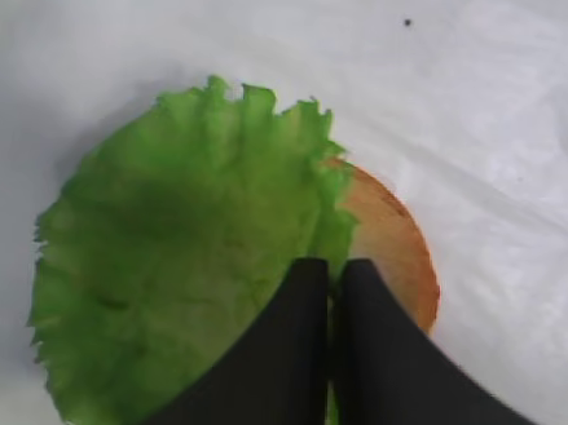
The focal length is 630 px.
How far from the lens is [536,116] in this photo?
0.566 ft

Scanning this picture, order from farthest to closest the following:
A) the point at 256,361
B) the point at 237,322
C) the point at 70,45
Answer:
the point at 70,45, the point at 237,322, the point at 256,361

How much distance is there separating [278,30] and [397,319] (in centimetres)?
11.1

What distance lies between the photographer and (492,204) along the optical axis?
17.7 cm

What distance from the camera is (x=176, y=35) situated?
0.182 metres

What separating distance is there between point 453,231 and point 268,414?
0.398 feet

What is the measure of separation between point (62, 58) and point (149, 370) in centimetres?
9.2

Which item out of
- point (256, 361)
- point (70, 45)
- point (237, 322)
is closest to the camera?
point (256, 361)

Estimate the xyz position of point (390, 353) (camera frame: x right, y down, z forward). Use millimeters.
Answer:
(14, 18, 84)

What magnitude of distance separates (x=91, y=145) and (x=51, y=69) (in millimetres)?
25

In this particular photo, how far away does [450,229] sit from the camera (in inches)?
7.03

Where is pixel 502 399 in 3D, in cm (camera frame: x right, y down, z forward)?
(6.3, 5.4, 18.2)

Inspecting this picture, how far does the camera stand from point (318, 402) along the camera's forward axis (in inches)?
3.98

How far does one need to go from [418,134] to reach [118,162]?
0.276 ft

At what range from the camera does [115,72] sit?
186 mm

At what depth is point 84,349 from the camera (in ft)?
0.573

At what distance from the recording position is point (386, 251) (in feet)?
0.545

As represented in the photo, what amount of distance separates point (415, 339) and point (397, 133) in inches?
3.91

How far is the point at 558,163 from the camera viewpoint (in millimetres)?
173

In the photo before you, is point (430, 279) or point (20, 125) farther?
point (20, 125)

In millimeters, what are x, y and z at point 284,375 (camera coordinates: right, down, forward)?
(0, 20, 79)

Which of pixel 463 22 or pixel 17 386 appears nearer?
pixel 463 22
